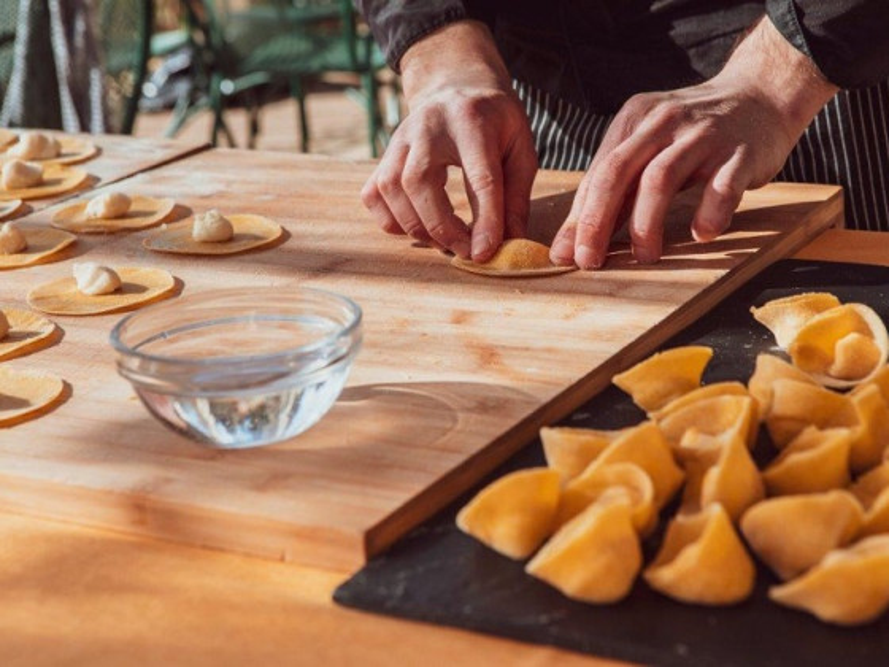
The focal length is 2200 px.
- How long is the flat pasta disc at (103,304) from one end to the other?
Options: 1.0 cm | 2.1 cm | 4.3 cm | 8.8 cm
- 8.8 cm
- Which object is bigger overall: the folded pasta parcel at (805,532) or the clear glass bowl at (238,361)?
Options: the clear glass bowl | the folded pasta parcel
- the clear glass bowl
